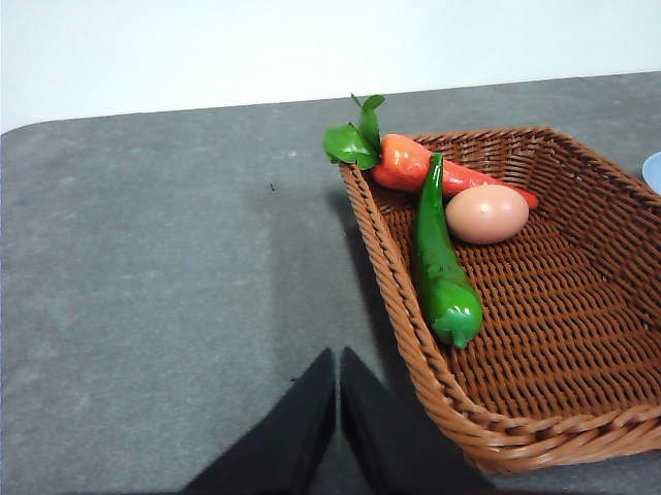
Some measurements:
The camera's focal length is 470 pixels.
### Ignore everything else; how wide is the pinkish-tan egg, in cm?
5.8

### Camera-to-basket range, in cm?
25.1

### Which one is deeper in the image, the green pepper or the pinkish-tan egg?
pinkish-tan egg

